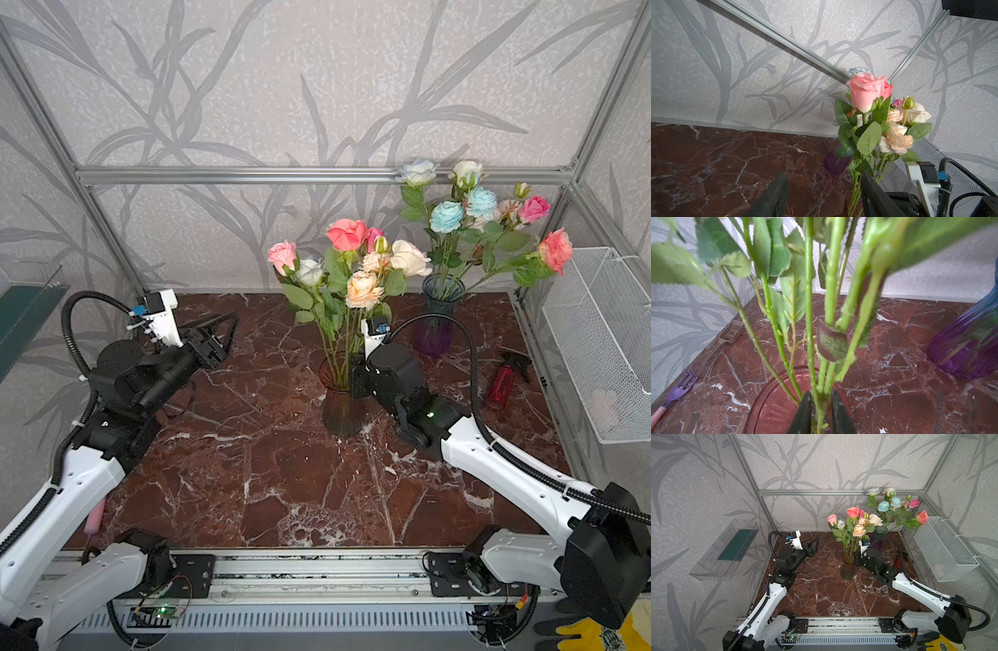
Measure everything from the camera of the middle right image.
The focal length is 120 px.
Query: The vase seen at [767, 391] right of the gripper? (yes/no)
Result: No
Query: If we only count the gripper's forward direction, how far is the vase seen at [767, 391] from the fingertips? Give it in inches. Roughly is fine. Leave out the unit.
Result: 1
